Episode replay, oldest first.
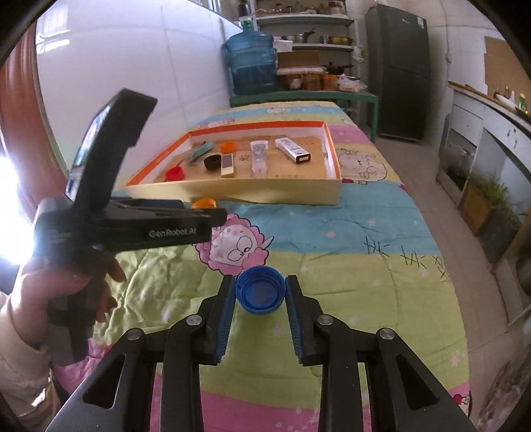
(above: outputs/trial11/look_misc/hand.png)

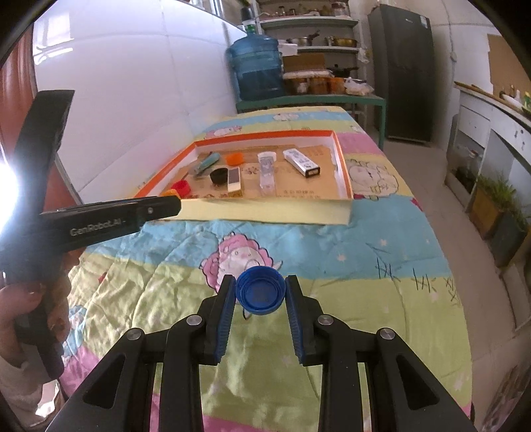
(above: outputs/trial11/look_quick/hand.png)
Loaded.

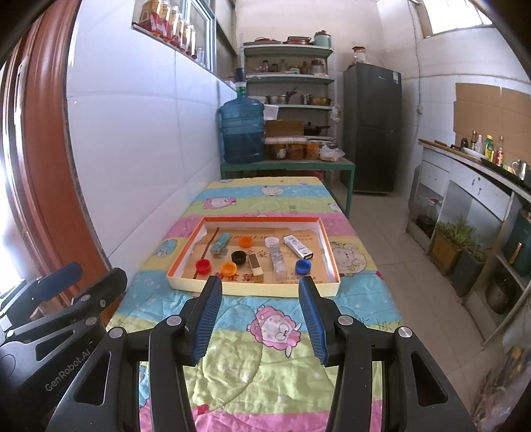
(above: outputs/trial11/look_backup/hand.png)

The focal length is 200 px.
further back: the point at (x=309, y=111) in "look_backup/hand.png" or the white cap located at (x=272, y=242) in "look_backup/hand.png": point at (x=309, y=111) in "look_backup/hand.png"
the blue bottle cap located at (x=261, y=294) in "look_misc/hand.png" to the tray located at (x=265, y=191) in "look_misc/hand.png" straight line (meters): 0.127
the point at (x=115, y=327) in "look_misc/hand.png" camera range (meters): 0.135
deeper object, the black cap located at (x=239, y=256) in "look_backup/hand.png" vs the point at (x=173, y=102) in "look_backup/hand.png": point at (x=173, y=102) in "look_backup/hand.png"
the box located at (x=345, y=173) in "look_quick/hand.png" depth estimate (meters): 0.225
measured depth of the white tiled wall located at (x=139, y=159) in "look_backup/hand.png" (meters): 0.403
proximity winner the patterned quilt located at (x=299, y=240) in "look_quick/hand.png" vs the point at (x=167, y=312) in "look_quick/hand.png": point at (x=167, y=312) in "look_quick/hand.png"
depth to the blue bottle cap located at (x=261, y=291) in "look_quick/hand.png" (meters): 0.124
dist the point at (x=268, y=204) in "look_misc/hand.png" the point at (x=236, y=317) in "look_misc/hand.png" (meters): 0.131
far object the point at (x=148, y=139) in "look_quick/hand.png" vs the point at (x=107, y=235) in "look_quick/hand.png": point at (x=148, y=139) in "look_quick/hand.png"
